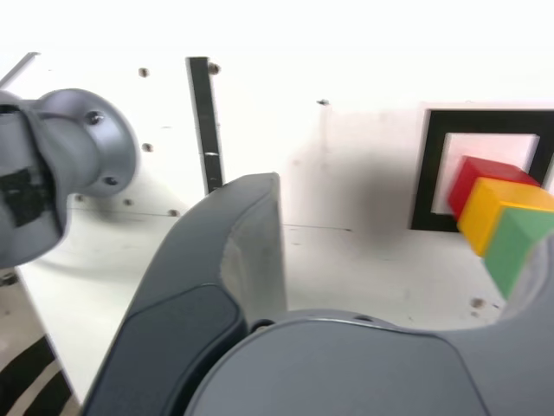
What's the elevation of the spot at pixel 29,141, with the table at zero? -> 3.4 inches
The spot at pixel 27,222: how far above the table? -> 4.4 inches
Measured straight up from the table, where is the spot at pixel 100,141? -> 0.8 inches
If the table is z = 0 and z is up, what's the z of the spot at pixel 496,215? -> 3.1 inches
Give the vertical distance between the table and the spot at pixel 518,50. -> 0.0 inches
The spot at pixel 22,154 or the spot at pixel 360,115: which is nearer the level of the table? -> The spot at pixel 360,115
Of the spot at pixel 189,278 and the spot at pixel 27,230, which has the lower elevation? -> The spot at pixel 27,230
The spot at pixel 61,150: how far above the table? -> 2.4 inches
